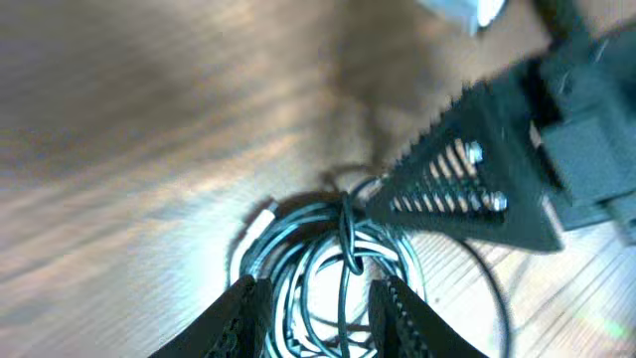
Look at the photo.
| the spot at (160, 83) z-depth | 7.0 inches |
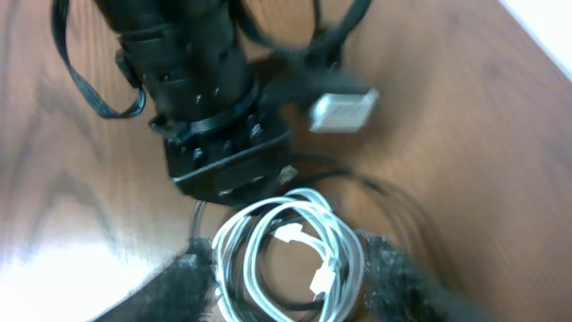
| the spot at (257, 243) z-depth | 9.5 inches |
